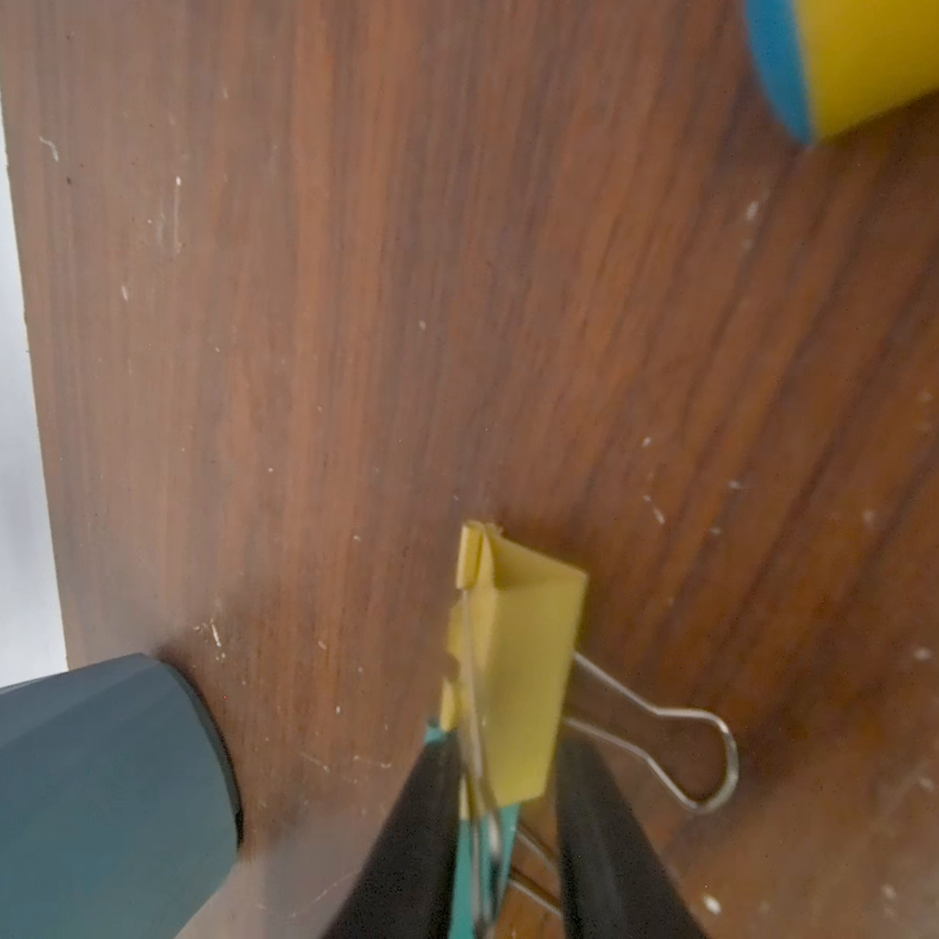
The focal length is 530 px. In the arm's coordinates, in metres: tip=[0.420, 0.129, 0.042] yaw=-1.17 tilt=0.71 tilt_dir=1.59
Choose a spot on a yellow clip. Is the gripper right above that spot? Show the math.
Yellow clip: at (512, 667)
Going straight down, the gripper lands at: (488, 774)
Gap right in the image: about -0.001 m
Gap up in the image: about 0.017 m
Image right, in the arm's axes = (cos(yaw), sin(yaw)) = (cos(-1.17), sin(-1.17)) = (0.390, -0.921)
Image up, in the arm's axes = (-sin(yaw), cos(yaw)) = (0.921, 0.390)
Move = gap right * image right + gap up * image up = -0.001 * (0.390, -0.921) + 0.017 * (0.921, 0.390) = (0.015, 0.008) m
Goal = tip + move = (0.420, 0.129) + (0.015, 0.008) = (0.435, 0.137) m
Distance to move = sqrt(0.015^2 + 0.008^2) = 0.017 m
Lined up (within 0.02 m)? 0.017 < 0.02, so yes
